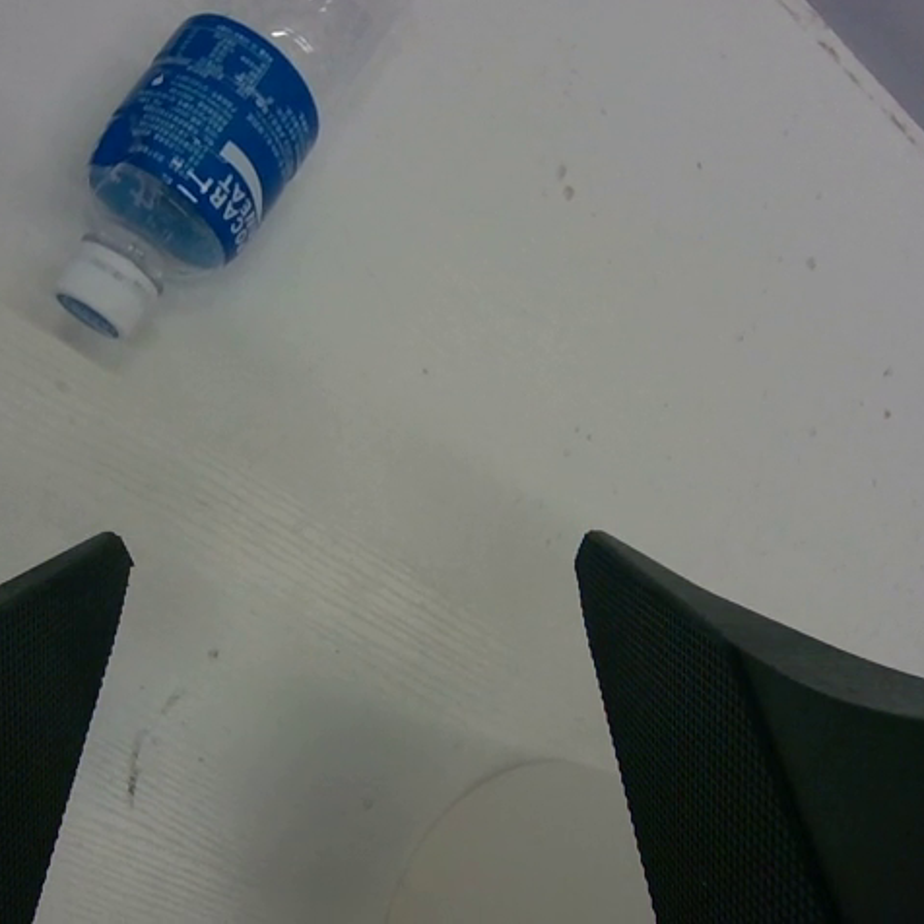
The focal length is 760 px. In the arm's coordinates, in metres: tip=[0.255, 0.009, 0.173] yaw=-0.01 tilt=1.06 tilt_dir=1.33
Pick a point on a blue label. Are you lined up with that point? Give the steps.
Blue label: at (206, 138)
Spot straight below the gripper: (196, 592)
Offset right in the image ~ -0.015 m
Offset up in the image ~ 0.150 m
Image right, in the arm's axes = (cos(yaw), sin(yaw)) = (cos(-0.01), sin(-0.01)) = (1.000, -0.010)
Image up, in the arm's axes = (-sin(yaw), cos(yaw)) = (0.010, 1.000)
Move = offset right * image right + offset up * image up = -0.015 * (1.000, -0.010) + 0.150 * (0.010, 1.000) = (-0.013, 0.150) m
Goal = tip + move = (0.255, 0.009) + (-0.013, 0.150) = (0.242, 0.159) m
Length of the move = sqrt((-0.013)**2 + 0.150**2) = 0.151 m
Lined up (within 0.02 m)? 0.151 >= 0.02, so no
